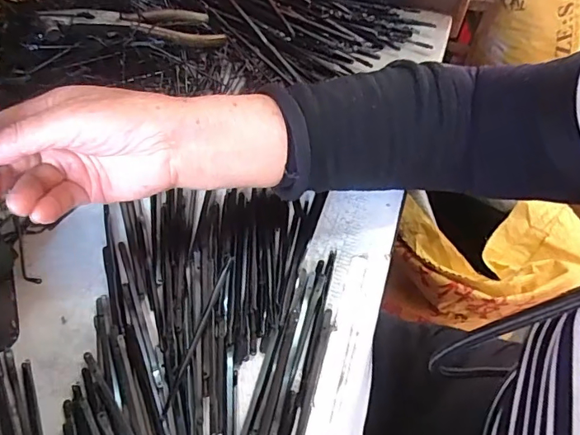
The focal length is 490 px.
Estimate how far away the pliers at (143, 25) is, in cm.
41.3
